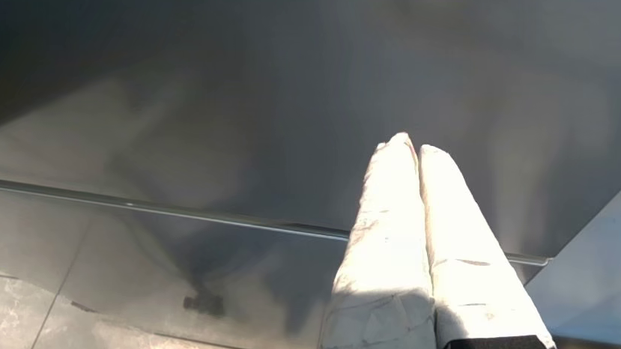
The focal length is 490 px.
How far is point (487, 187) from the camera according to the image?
0.884 ft

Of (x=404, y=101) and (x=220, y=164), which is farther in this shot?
(x=220, y=164)

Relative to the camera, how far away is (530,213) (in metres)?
0.284

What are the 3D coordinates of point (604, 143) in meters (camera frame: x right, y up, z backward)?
(0.140, 0.015, -0.217)

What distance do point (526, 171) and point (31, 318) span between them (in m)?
1.063

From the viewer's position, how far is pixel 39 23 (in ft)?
0.787

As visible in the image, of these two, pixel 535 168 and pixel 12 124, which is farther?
pixel 12 124

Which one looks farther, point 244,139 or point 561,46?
point 244,139

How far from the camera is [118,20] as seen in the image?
8.90 inches

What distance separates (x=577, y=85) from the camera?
192mm

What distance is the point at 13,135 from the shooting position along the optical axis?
0.336 m

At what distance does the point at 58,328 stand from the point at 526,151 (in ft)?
3.382

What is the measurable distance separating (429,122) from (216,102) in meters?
0.110

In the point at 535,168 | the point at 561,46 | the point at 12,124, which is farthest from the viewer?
the point at 12,124

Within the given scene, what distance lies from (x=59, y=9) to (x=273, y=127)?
10.9 centimetres

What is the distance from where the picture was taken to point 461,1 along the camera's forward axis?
0.173 m

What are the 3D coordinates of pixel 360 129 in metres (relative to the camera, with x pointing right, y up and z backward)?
(0.027, 0.023, -0.251)

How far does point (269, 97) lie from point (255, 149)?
0.050m

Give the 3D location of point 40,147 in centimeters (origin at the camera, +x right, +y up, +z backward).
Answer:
(-17.6, 1.8, -34.4)

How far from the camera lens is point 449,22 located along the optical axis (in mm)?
182

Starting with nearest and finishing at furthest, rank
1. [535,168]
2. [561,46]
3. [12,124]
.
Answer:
1. [561,46]
2. [535,168]
3. [12,124]

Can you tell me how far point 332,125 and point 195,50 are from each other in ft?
0.245

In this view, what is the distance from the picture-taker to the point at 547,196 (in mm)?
265
